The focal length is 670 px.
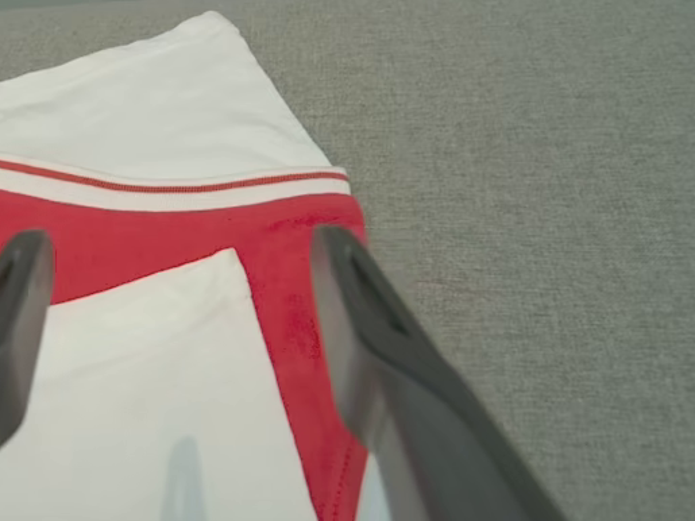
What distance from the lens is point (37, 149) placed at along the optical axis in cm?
24.7

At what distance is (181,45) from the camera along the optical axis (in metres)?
0.295

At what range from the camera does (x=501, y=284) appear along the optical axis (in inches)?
9.13

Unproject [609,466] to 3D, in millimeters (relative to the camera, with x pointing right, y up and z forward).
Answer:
(67, -54, 207)

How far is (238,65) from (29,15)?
0.138 m

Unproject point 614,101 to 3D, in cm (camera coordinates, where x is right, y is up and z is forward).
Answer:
(9.7, 6.0, 28.0)

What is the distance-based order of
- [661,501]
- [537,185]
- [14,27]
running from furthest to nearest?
[14,27]
[537,185]
[661,501]

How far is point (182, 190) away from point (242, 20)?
0.118m

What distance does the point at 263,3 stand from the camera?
324mm

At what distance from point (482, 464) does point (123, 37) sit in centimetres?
29.4

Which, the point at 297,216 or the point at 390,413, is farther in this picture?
the point at 297,216

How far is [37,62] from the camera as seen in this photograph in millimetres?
292

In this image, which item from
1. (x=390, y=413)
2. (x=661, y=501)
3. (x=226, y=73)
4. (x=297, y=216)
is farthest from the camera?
(x=226, y=73)

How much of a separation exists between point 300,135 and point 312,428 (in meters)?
0.115

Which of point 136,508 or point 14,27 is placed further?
point 14,27

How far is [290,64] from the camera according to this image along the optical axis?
29.0cm

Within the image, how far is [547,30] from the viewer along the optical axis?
30.6 cm

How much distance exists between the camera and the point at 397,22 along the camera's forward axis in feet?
1.020

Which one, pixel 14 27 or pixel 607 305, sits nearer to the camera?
pixel 607 305

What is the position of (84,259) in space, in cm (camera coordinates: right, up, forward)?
(-9.0, -0.1, 22.0)

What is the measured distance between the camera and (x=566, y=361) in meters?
0.221

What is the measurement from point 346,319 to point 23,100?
234mm

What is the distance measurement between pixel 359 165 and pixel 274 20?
0.342 feet
